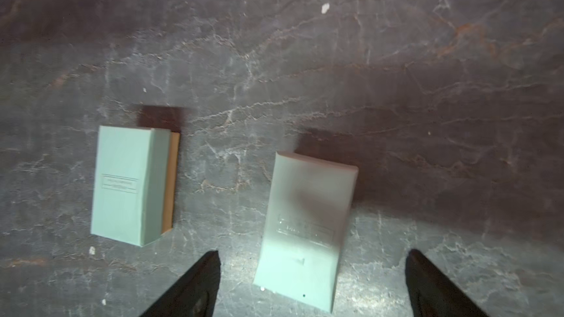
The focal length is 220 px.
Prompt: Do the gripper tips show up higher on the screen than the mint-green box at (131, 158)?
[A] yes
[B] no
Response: [B]

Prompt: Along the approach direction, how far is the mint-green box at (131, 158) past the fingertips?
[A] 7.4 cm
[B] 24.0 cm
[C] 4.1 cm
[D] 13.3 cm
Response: [A]

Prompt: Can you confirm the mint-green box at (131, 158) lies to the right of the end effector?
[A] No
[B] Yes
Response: [A]

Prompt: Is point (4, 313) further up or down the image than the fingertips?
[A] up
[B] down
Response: [B]

